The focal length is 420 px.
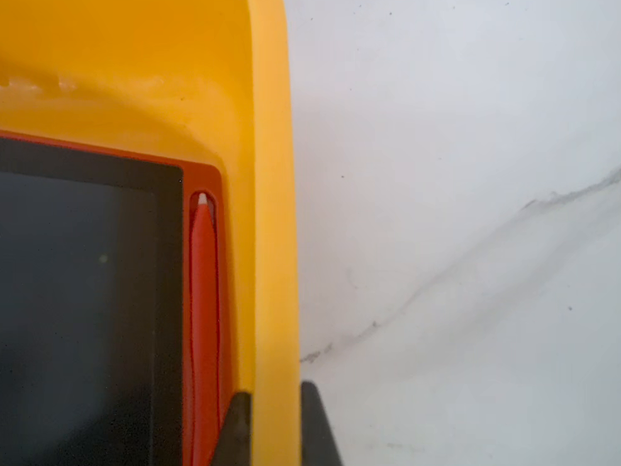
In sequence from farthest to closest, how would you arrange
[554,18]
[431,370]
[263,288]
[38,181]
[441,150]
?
[554,18] → [441,150] → [431,370] → [38,181] → [263,288]

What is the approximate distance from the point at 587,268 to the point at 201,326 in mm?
157

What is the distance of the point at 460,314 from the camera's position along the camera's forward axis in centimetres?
18.0

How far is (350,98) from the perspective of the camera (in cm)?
19.8

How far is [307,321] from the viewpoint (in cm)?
17.3

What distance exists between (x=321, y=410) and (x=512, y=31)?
0.670ft

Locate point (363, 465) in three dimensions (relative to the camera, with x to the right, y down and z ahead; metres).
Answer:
(0.017, 0.076, 0.164)

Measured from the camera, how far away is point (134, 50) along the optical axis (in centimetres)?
14.6

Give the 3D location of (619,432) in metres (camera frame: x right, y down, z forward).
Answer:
(0.109, 0.065, 0.176)

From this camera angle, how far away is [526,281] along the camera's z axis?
0.608 feet

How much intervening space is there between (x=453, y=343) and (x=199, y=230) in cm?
10.7

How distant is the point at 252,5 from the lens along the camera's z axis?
87 mm

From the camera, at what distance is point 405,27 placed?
211mm

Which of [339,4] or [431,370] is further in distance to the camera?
[339,4]

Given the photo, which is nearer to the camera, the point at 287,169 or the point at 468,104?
the point at 287,169

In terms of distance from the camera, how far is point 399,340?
0.574 ft

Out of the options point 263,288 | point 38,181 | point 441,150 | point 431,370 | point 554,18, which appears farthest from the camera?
point 554,18

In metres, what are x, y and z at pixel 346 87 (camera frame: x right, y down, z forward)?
(0.016, -0.066, 0.199)

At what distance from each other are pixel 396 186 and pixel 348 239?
0.103 feet

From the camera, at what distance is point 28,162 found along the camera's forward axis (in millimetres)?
114

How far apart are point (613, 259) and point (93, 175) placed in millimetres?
203

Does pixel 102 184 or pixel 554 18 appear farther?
pixel 554 18

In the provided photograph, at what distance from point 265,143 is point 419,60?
6.02 inches
